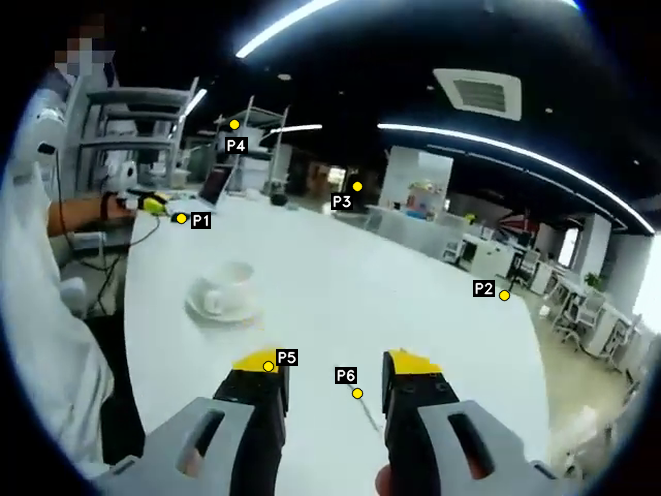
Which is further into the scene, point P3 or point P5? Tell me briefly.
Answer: Looks like point P3.
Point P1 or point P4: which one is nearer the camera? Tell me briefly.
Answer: Point P1 is closer.
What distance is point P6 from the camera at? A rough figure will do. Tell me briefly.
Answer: Around 24 centimeters.
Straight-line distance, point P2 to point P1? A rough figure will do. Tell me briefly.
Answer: Looks like 140 centimeters.
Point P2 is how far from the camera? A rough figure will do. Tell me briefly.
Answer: 71 centimeters, roughly.
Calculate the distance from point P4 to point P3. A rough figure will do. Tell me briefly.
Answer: Best guess: 341 centimeters.
